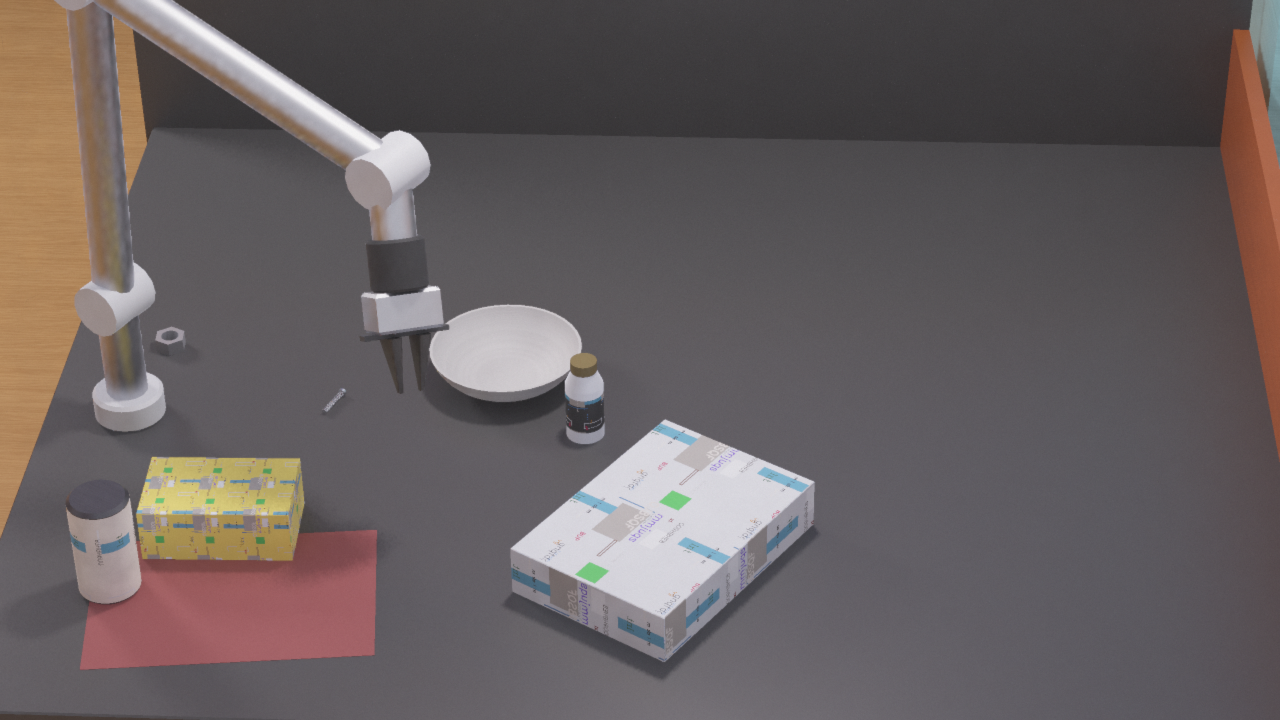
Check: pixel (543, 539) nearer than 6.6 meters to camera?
Yes
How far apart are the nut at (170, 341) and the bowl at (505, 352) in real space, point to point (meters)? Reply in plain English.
approx 0.4 meters
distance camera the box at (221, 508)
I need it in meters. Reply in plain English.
3.2 meters, roughly.
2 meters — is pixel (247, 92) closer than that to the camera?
No
